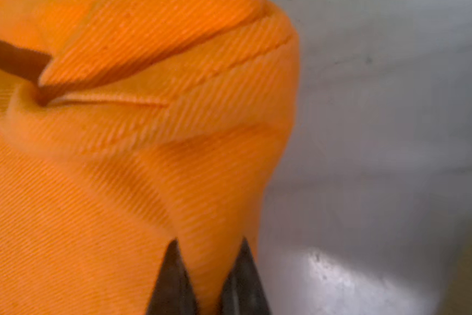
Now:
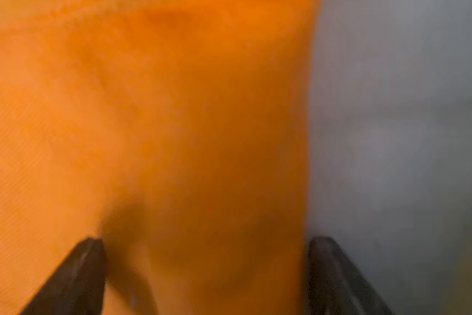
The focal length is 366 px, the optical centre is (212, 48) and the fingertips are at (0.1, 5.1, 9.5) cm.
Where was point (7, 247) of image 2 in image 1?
[42, 290]
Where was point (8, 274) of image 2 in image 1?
[42, 314]
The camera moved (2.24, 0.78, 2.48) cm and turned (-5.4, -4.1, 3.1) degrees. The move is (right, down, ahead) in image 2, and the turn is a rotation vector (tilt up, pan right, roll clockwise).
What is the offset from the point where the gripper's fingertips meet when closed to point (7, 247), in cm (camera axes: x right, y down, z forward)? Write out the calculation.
Same point in image 1: (42, 290)
Lens distortion: small
With the camera's turn undone = (42, 290) rotated by (5.4, 4.1, -3.1) degrees = (92, 245)
Parallax in x = 92 - 7 = 85 px
Pixels from centre = 92 - 212 = -120 px
Depth = (focal length * move right - pixels from centre * move ahead) / parallax = (366 * 2.24 - (-120) * 2.48) / 85 = (819.84 - (-297.6)) / 85 = 1117.44 / 85 = 13.1 cm
Right of the camera ~ -7.3 cm
Down from the camera ~ 6.6 cm
Offset = (right, down, depth) - fingertips = (-7.3, 6.6, 13.1) - (0.1, 5.1, 9.5) = (-7.4, 1.5, 3.6) cm
If I closed now, would that point be between the fingertips? no
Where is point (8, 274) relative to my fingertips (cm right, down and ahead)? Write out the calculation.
Same point in image 1: (42, 314)
Lens distortion: small
With the camera's turn undone = (42, 314) rotated by (5.4, 4.1, -3.1) degrees = (94, 265)
Parallax in x = 94 - 8 = 86 px
Pixels from centre = 94 - 212 = -118 px
Depth = (focal length * move right - pixels from centre * move ahead) / parallax = (366 * 2.24 - (-118) * 2.48) / 86 = (819.84 - (-292.64)) / 86 = 1112.48 / 86 = 12.9 cm
Right of the camera ~ -7.2 cm
Down from the camera ~ 7.4 cm
Offset = (right, down, depth) - fingertips = (-7.2, 7.4, 12.9) - (0.1, 5.1, 9.5) = (-7.3, 2.3, 3.4) cm
If I closed now, would that point be between the fingertips? no
